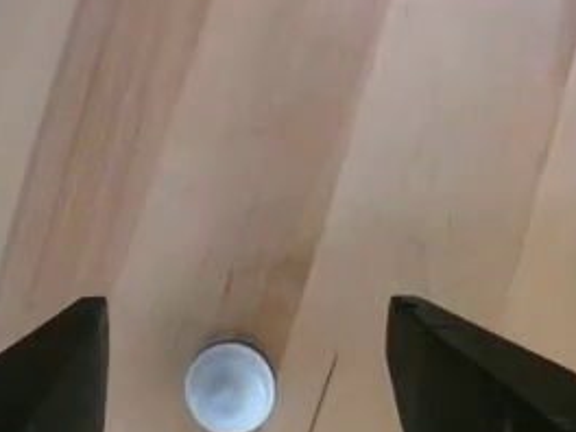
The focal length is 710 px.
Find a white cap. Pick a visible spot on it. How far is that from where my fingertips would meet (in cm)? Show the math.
Where the fingertips would meet: at (264, 337), depth: about 10.9 cm
White cap: at (230, 380), depth: about 13.4 cm
Ahead = object depth - fingertip depth = 13.4 - 10.9 = 2.5 cm
Right of the fingertips: about -0.4 cm
Down from the fingertips: about 1.2 cm
Straight-line distance = sqrt(ahead^2 + right^2 + down^2) = sqrt(2.5^2 + (-0.4)^2 + 1.2^2) = 2.8 cm
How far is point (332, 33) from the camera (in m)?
0.178
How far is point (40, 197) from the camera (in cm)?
18.0
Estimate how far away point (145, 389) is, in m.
0.171
